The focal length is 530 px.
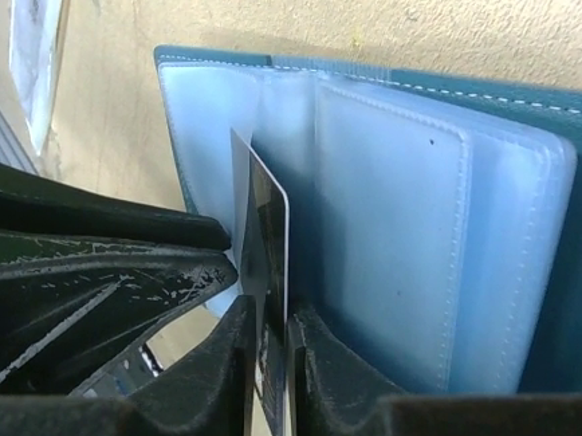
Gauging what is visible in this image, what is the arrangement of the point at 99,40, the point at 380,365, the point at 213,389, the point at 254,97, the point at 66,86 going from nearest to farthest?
the point at 213,389 < the point at 380,365 < the point at 254,97 < the point at 99,40 < the point at 66,86

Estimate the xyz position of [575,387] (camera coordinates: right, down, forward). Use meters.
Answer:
(0.052, 0.031, 0.095)

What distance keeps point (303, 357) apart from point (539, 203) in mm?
48

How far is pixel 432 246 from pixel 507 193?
0.019m

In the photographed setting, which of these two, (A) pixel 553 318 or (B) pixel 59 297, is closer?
(A) pixel 553 318

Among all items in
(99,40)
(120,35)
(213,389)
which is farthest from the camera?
(99,40)

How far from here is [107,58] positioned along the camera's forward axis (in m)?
0.252

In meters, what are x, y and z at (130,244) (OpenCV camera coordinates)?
(-0.047, 0.008, 0.153)

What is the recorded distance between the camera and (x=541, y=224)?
81mm

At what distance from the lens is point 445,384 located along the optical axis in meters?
0.102

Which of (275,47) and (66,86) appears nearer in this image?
(275,47)

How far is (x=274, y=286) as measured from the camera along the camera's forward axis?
0.137 metres

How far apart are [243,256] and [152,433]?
0.409ft

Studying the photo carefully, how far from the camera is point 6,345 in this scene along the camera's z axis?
0.149 metres

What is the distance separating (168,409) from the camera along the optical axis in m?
0.070

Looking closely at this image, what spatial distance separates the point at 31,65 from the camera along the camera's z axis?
346 mm

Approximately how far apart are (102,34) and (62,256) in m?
0.151

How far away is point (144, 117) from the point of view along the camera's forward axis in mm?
233

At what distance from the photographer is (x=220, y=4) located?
0.544 feet

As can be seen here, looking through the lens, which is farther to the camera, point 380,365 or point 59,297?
point 59,297

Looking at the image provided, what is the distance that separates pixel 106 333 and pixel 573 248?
131 millimetres

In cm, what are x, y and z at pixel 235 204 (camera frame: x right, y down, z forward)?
(-1.8, -0.4, 16.7)

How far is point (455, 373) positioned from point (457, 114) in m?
0.048
